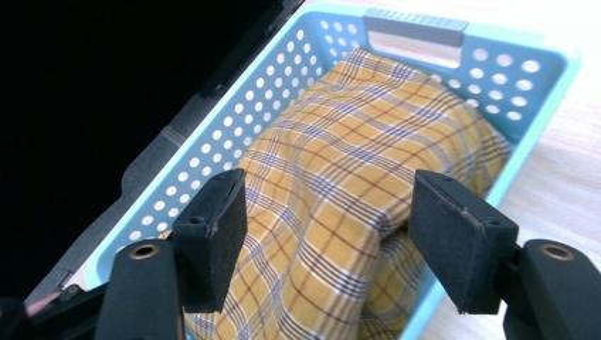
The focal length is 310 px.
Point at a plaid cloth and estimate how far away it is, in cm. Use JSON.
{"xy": [376, 123], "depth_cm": 19.7}
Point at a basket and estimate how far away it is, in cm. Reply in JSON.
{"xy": [498, 64], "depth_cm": 19.9}
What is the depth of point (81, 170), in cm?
114.2
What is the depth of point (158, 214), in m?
0.257
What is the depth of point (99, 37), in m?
1.000
